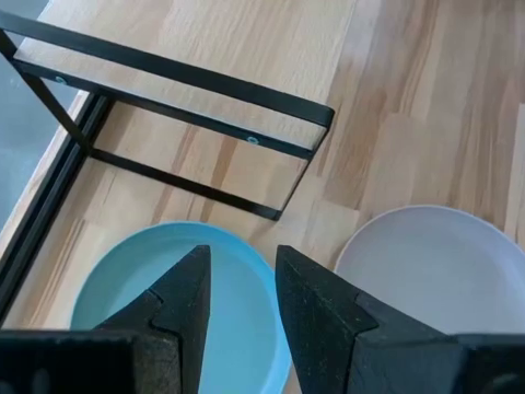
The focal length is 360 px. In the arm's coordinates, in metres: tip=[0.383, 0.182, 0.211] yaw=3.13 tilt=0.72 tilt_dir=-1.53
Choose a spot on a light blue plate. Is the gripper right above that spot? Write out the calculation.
Light blue plate: at (246, 354)
Where the gripper would land: (241, 310)
Offset right in the picture ≈ 0.002 m
Offset up in the picture ≈ -0.036 m
Picture right, in the arm's axes = (cos(yaw), sin(yaw)) = (cos(3.13), sin(3.13)) = (-1.000, 0.012)
Picture up, in the arm's axes = (-sin(yaw), cos(yaw)) = (-0.012, -1.000)
Move = offset right × picture right + offset up × picture up = 0.002 × (-1.000, 0.012) + (-0.036) × (-0.012, -1.000) = (-0.002, 0.036) m
New position = tip + move = (0.383, 0.182) + (-0.002, 0.036) = (0.381, 0.218) m
Length of the move = √((-0.002)² + 0.036²) = 0.036 m
Lined up (within 0.02 m)? 0.036 ≥ 0.02, so no
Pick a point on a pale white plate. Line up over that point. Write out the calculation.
Pale white plate: at (428, 257)
Where the gripper would land: (241, 310)
Offset right in the picture ≈ 0.174 m
Offset up in the picture ≈ 0.044 m
Picture right, in the arm's axes = (cos(yaw), sin(yaw)) = (cos(3.13), sin(3.13)) = (-1.000, 0.012)
Picture up, in the arm's axes = (-sin(yaw), cos(yaw)) = (-0.012, -1.000)
Move = offset right × picture right + offset up × picture up = 0.174 × (-1.000, 0.012) + 0.044 × (-0.012, -1.000) = (-0.175, -0.042) m
New position = tip + move = (0.383, 0.182) + (-0.175, -0.042) = (0.208, 0.140) m
Length of the move = √((-0.175)² + (-0.042)²) = 0.180 m
Lined up before the move (within 0.02 m)? 0.180 ≥ 0.02, so no
